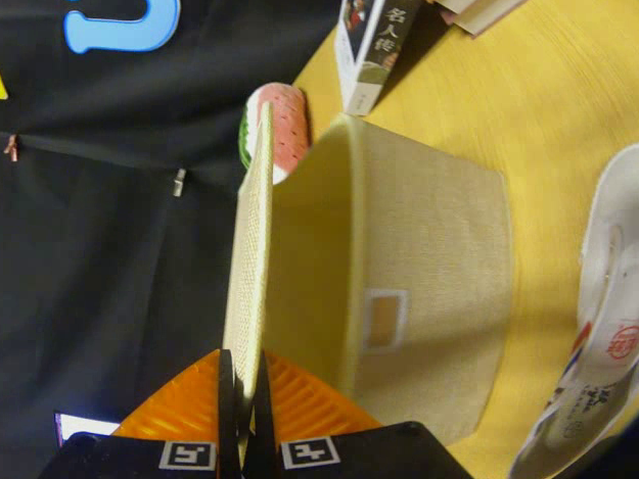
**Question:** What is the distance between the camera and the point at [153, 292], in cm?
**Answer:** Roughly 101.4 cm.

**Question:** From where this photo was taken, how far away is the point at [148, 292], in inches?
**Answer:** Roughly 39.6 in.

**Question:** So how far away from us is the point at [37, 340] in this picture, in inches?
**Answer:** Roughly 30.8 in.

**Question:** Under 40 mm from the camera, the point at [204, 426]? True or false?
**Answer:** False.

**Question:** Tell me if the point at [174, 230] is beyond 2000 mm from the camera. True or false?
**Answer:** False.

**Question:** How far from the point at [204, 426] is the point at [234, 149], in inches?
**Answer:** Roughly 43.2 in.

